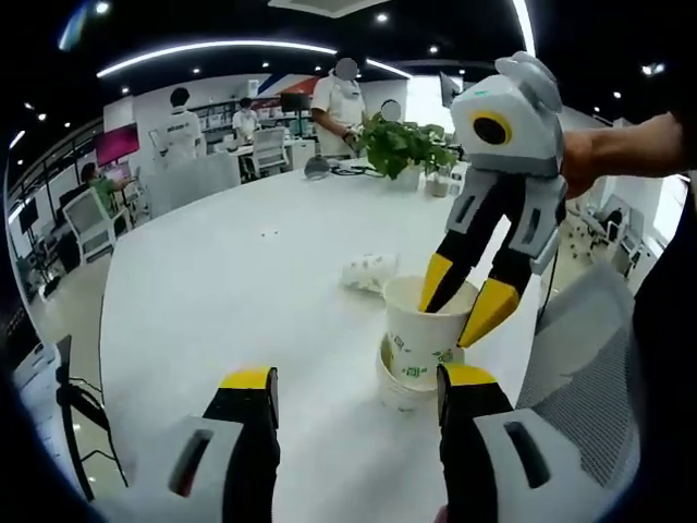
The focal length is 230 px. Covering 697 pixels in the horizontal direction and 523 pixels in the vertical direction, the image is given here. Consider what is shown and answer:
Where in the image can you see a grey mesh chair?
(588, 349)

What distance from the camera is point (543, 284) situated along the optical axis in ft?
5.146

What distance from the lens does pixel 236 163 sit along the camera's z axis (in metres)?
2.312

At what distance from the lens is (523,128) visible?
8.9cm

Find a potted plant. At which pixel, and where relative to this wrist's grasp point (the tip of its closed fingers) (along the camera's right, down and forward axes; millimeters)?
(403, 142), offset (173, -456, 575)

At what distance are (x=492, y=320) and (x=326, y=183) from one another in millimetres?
905

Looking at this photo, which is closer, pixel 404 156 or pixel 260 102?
pixel 404 156

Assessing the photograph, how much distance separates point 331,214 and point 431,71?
619.7 cm

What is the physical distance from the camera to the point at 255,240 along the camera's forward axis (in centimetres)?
52.3

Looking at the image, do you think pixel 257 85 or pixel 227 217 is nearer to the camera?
pixel 227 217

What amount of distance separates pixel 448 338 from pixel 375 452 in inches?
6.08

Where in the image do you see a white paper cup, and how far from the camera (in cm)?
(423,318), 14.0 cm

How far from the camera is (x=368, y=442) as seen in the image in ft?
0.606

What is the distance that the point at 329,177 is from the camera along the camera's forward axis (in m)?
1.011

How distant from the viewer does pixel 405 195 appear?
80.5 cm

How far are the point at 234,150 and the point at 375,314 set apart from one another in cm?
311.4

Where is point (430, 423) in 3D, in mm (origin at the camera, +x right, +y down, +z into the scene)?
(86, 181, 199)

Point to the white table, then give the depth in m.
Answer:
(240, 283), 0.391 m

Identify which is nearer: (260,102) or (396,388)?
(396,388)

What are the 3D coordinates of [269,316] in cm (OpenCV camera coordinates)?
(-12.9, 8.5, 33.1)

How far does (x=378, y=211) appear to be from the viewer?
66.5 centimetres
